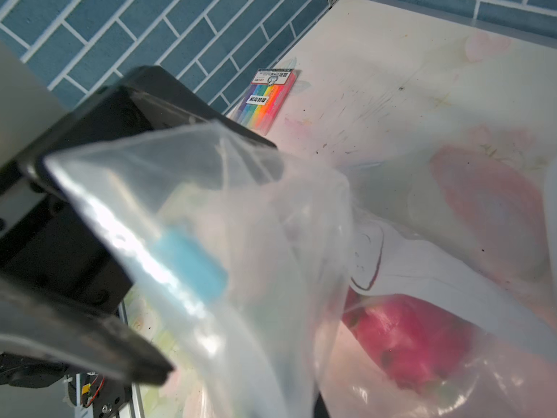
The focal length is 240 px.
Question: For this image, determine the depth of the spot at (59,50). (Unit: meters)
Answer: Somewhere near 0.398 meters.

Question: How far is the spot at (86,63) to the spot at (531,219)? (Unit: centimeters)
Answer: 65.5 centimeters

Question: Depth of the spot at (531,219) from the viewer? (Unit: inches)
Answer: The camera is 9.7 inches from the spot at (531,219).

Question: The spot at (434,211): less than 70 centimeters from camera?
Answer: Yes.

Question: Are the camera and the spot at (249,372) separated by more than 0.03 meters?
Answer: Yes.

